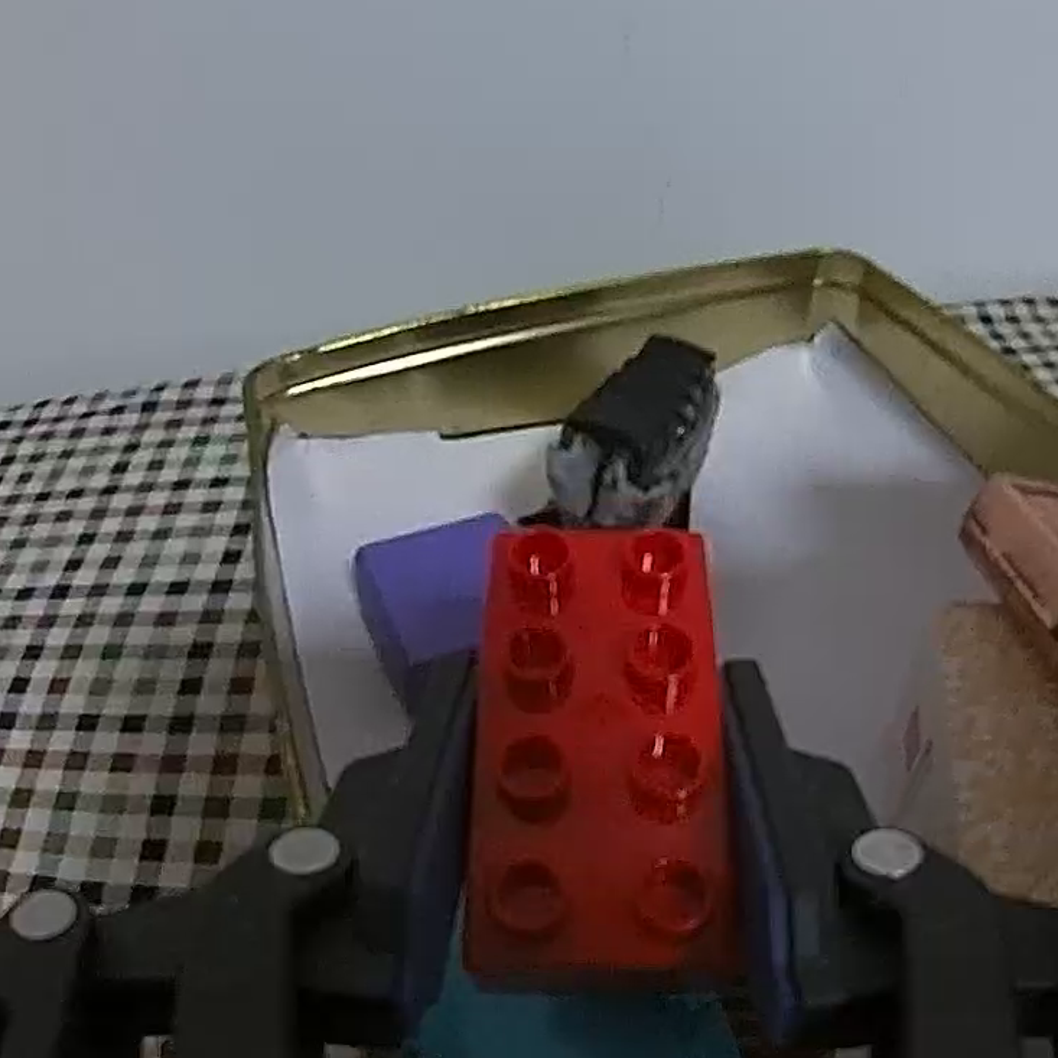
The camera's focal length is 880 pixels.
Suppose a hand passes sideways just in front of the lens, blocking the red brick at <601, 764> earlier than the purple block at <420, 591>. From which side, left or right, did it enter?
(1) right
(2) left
1
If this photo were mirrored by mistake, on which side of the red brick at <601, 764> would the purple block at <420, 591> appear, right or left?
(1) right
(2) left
1
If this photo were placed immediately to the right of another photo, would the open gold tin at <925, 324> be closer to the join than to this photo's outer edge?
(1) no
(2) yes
1
